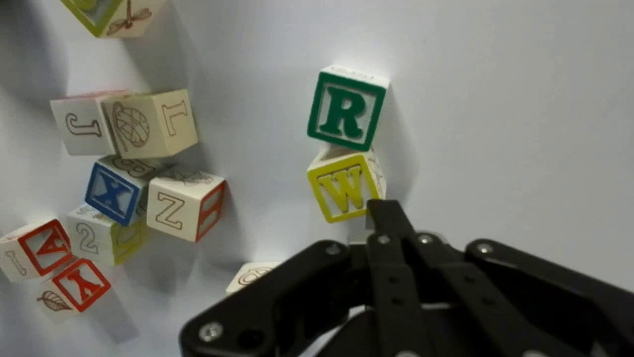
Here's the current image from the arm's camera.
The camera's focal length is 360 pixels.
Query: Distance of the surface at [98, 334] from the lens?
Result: 12.3 inches
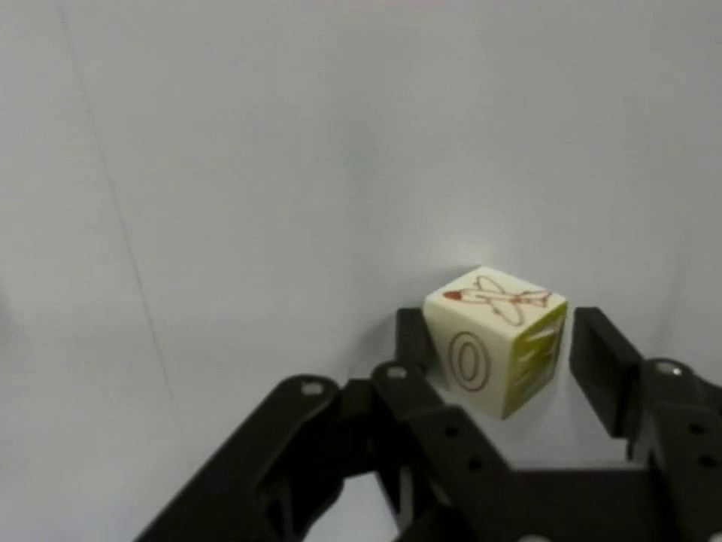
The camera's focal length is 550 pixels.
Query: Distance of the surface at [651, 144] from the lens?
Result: 7.7 inches
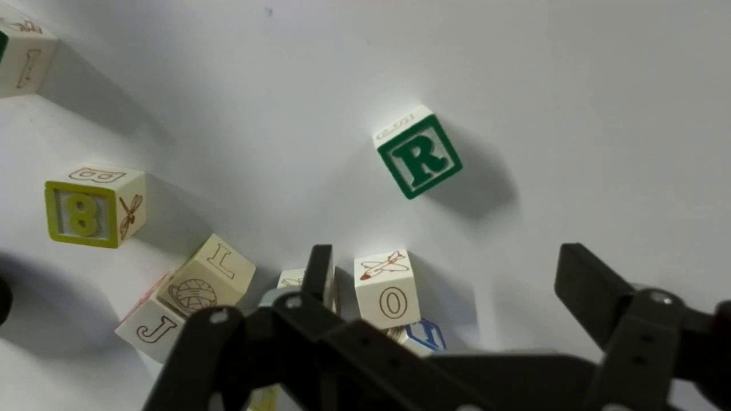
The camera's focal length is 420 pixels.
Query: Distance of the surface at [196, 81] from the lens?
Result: 8.1 inches
